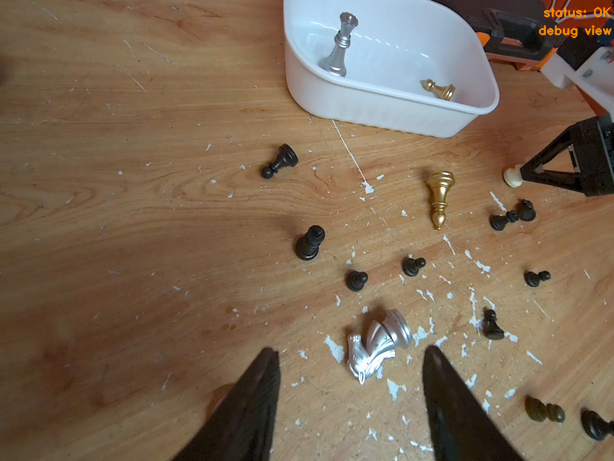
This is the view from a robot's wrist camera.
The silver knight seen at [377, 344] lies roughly 128mm from the fingertips.
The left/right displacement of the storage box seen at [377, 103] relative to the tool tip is 28mm right.
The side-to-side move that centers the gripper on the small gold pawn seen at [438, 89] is 119mm right.
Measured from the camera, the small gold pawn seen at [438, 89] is 377mm away.
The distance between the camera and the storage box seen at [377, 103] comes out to 278mm.
